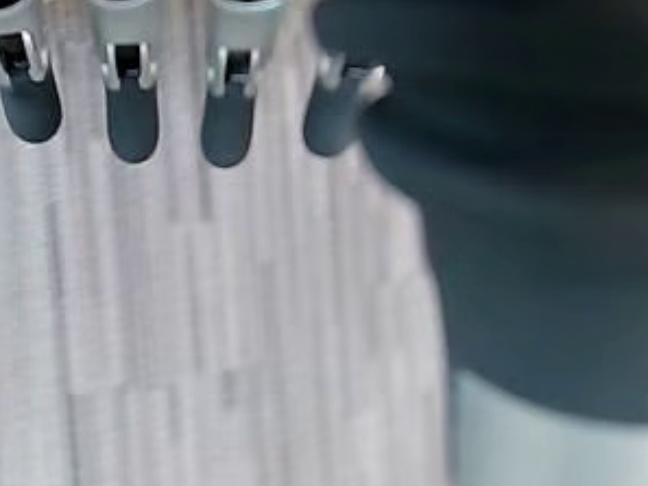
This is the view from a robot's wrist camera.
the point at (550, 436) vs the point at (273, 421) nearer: the point at (550, 436)
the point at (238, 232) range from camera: 93.0 cm
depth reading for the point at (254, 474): 93.2 cm
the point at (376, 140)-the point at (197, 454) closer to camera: the point at (376, 140)
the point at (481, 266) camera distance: 6.7 cm
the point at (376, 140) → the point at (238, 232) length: 86.9 cm
